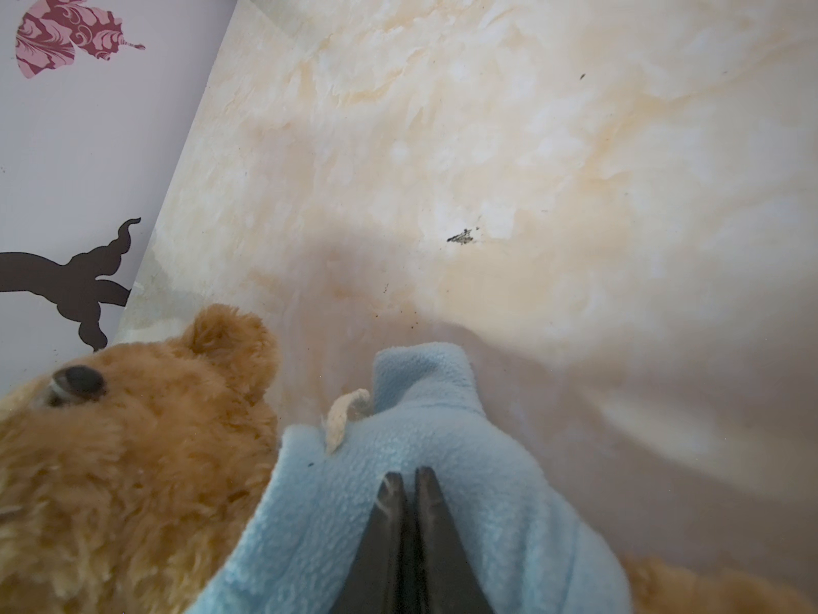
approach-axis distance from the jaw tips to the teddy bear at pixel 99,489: 0.4 in
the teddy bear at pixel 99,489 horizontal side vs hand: Left
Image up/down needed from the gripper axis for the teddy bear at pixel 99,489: Down
